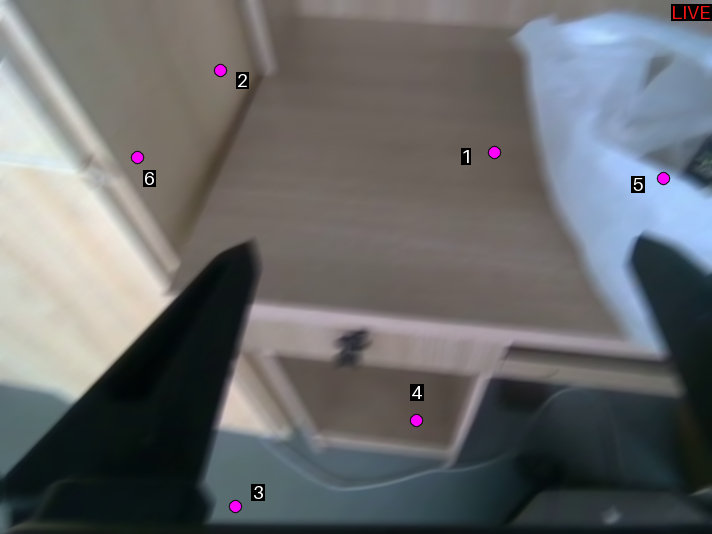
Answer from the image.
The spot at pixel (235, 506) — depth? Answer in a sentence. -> I'd say 100 centimetres.
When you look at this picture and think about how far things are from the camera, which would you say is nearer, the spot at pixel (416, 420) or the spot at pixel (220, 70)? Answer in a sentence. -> It looks like the spot at pixel (220, 70) is nearer.
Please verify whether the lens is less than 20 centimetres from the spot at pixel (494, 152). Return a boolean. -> False
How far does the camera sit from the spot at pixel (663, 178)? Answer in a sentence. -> It's about 29 centimetres away.
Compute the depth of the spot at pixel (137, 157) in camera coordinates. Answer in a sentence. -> The spot at pixel (137, 157) sits about 44 centimetres away.
